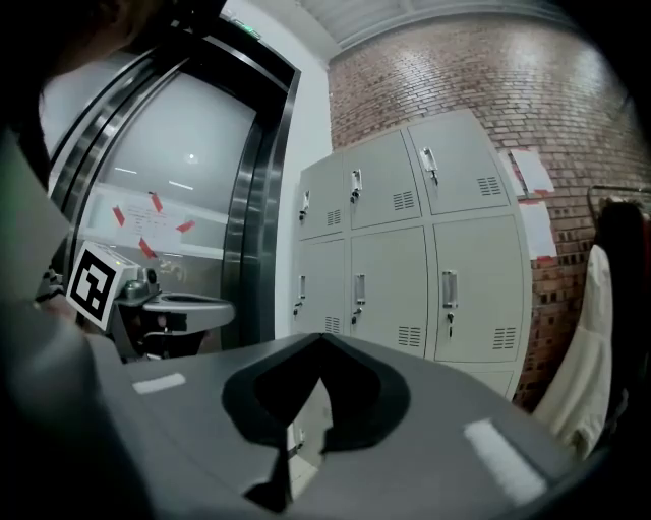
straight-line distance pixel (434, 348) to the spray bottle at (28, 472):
no spray bottle in this image
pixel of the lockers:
(407, 255)
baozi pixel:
not in view
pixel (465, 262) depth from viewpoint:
34.8 centimetres
